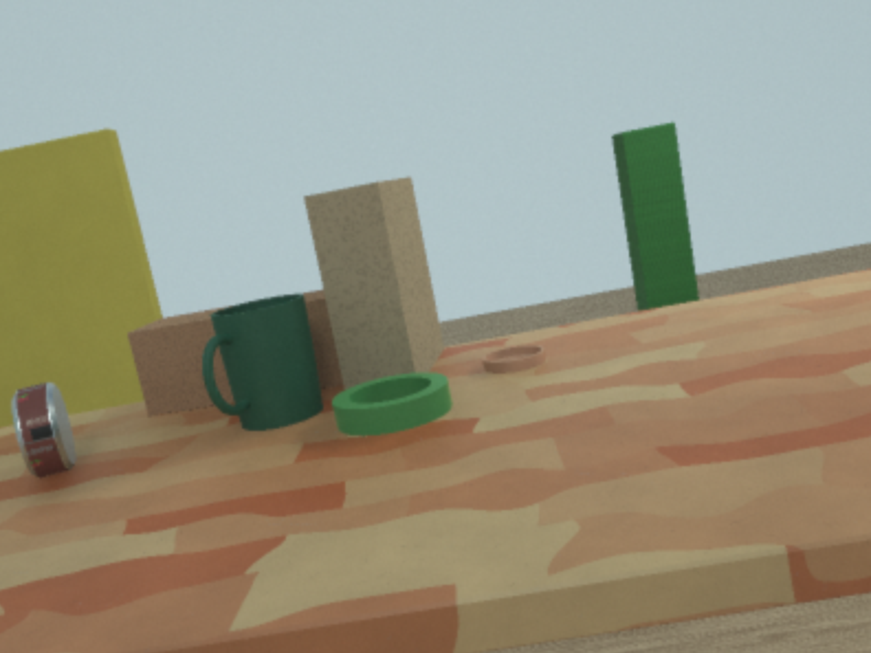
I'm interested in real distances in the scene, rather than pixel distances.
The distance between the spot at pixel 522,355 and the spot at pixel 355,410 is 9 inches.
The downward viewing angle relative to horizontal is 10 deg.
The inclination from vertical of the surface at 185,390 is 0 deg.
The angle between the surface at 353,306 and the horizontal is 90 deg.
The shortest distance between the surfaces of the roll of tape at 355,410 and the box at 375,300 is 1 inch.
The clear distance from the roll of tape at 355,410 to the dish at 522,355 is 3 inches.
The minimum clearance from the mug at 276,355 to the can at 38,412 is 5 inches.
